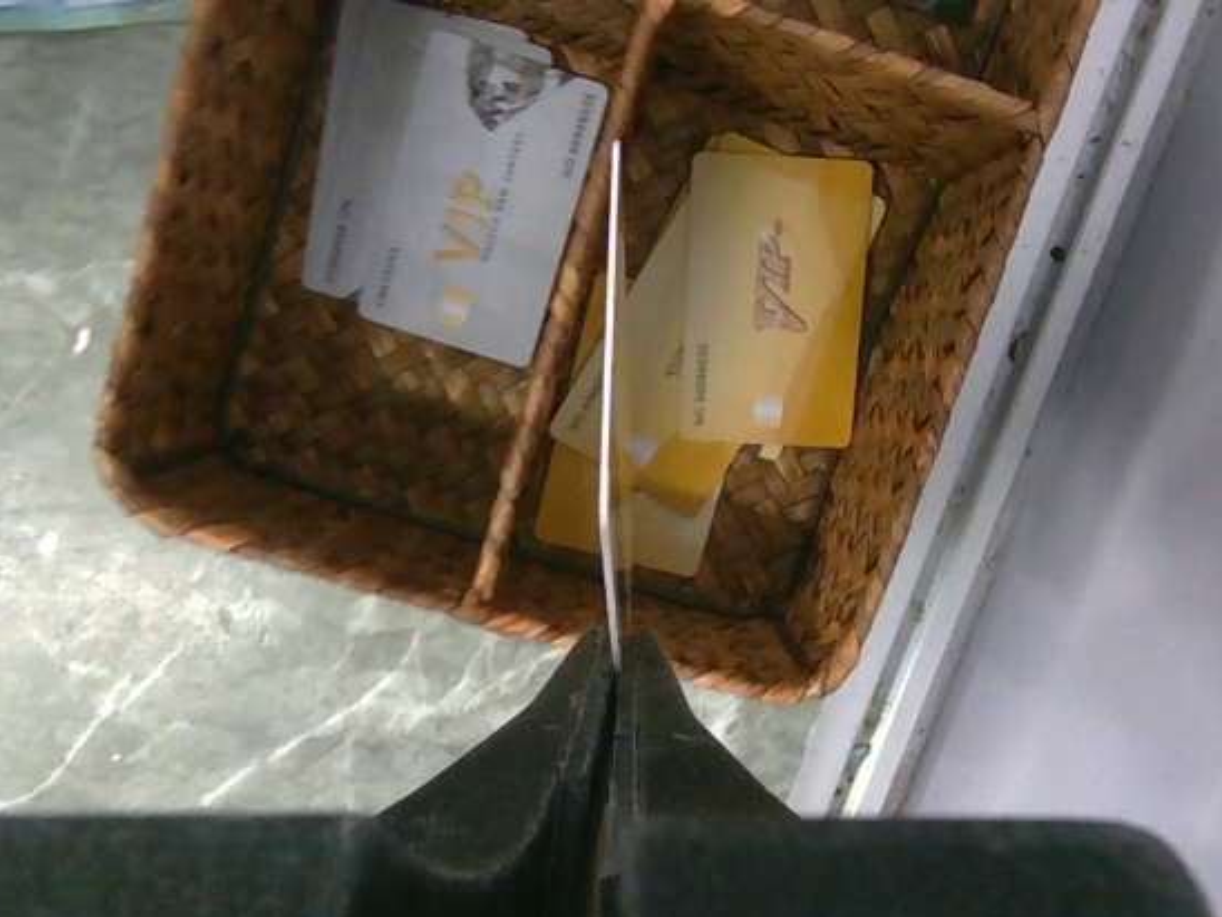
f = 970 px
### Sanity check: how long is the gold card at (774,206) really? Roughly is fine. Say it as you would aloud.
Eighty-five millimetres

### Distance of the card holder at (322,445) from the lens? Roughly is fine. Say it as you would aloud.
Three hundred two millimetres

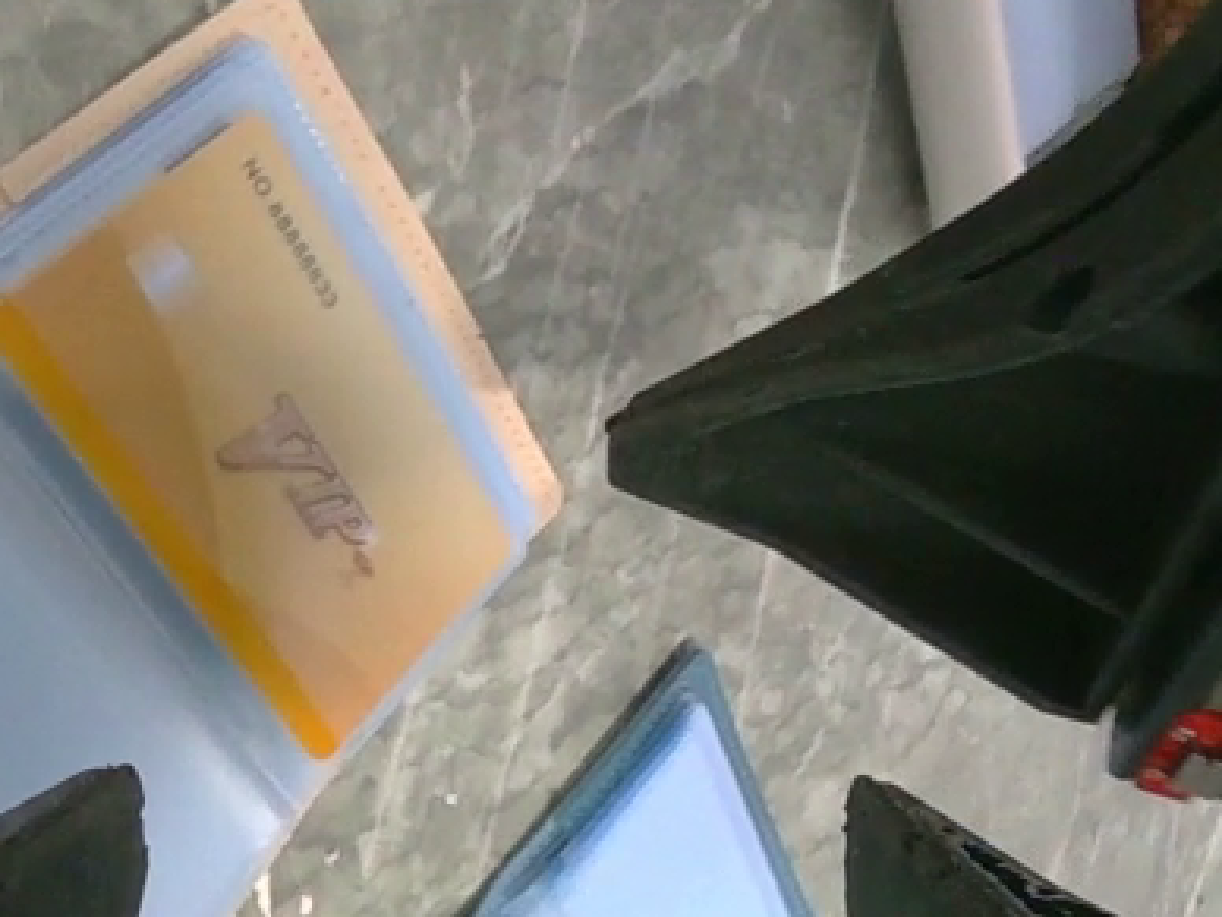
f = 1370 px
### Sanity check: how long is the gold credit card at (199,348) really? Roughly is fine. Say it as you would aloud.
Eighty-three millimetres

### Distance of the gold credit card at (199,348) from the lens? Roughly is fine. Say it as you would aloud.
One hundred ninety-five millimetres

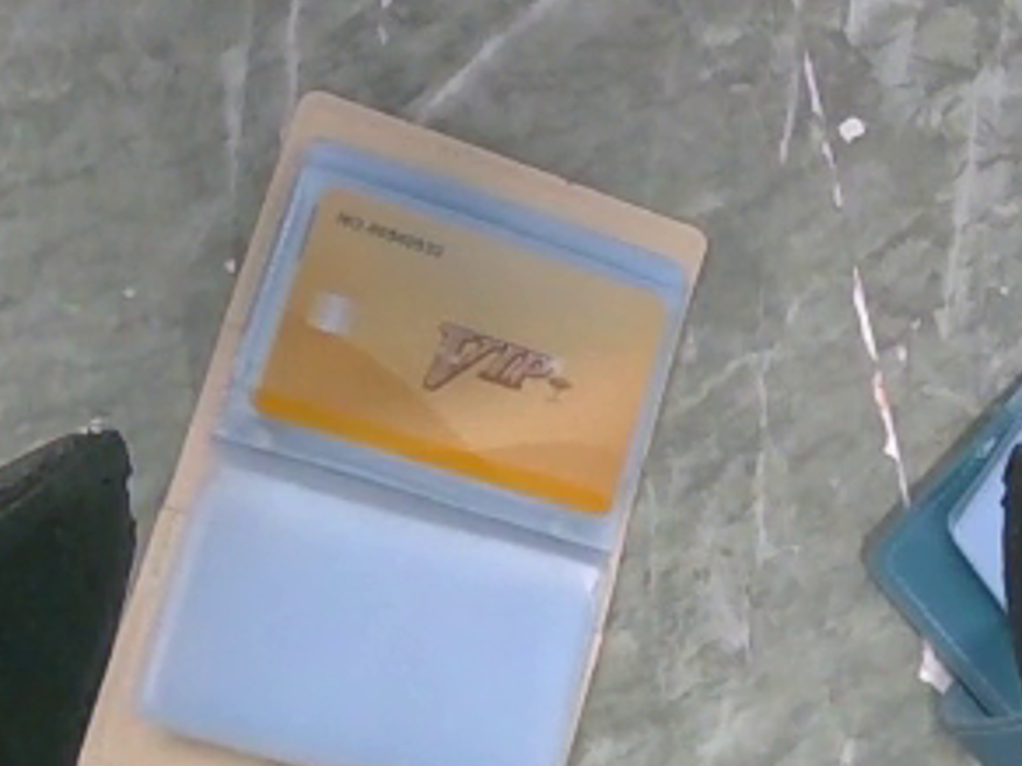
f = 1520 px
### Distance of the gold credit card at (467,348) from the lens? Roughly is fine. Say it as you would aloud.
Three hundred fifty-one millimetres

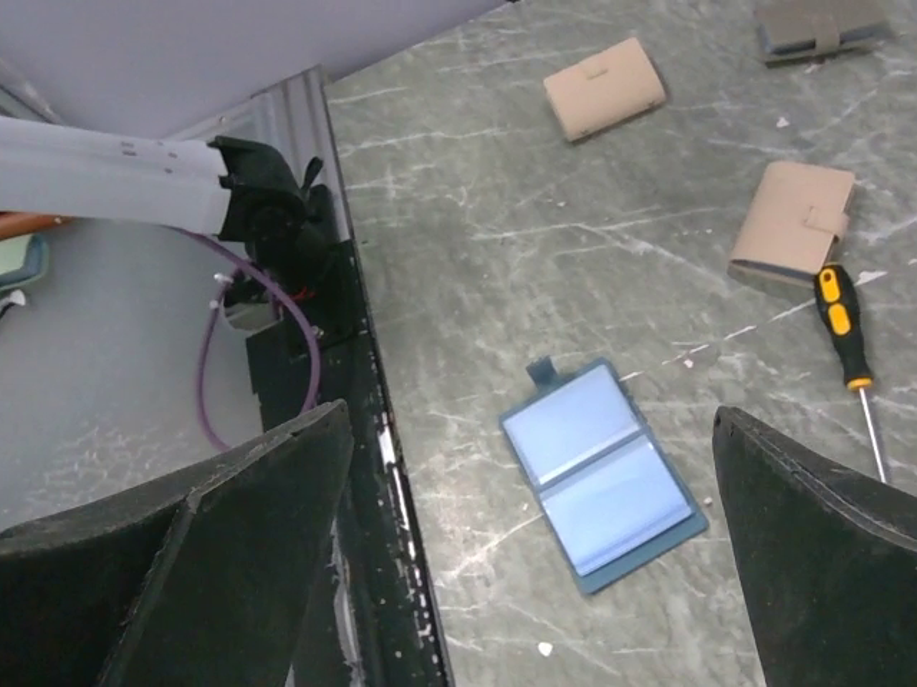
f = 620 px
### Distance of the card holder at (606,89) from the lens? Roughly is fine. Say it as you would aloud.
Six hundred twenty-three millimetres

